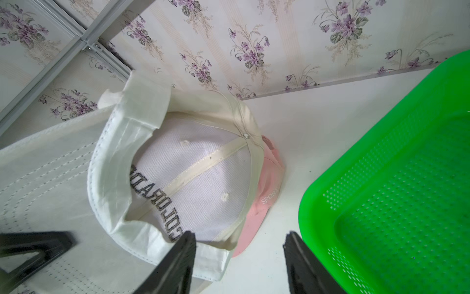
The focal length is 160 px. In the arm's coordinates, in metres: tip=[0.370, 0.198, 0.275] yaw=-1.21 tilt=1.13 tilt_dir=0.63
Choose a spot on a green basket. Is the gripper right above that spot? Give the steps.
Green basket: at (384, 210)
Where the gripper would land: (312, 259)
Error right in the image ≈ 0.127 m
Error up in the image ≈ 0.062 m
Image right, in the arm's axes = (cos(yaw), sin(yaw)) = (cos(-1.21), sin(-1.21)) = (0.353, -0.936)
Image up, in the arm's axes = (-sin(yaw), cos(yaw)) = (0.936, 0.353)
Move = error right × image right + error up × image up = 0.127 × (0.353, -0.936) + 0.062 × (0.936, 0.353) = (0.103, -0.097) m
New position = tip + move = (0.370, 0.198) + (0.103, -0.097) = (0.473, 0.101) m
Distance to move = √(0.103² + (-0.097)²) = 0.141 m
Lined up (within 0.02 m)? 0.141 ≥ 0.02, so no
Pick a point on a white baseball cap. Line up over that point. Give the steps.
White baseball cap: at (164, 182)
Where the gripper would land: (312, 259)
Error right in the image ≈ -0.076 m
Error up in the image ≈ 0.048 m
Image right, in the arm's axes = (cos(yaw), sin(yaw)) = (cos(-1.21), sin(-1.21)) = (0.353, -0.936)
Image up, in the arm's axes = (-sin(yaw), cos(yaw)) = (0.936, 0.353)
Move = error right × image right + error up × image up = -0.076 × (0.353, -0.936) + 0.048 × (0.936, 0.353) = (0.018, 0.088) m
New position = tip + move = (0.370, 0.198) + (0.018, 0.088) = (0.388, 0.286) m
Distance to move = √(0.018² + 0.088²) = 0.090 m
Lined up before moving (within 0.02 m)? 0.090 ≥ 0.02, so no
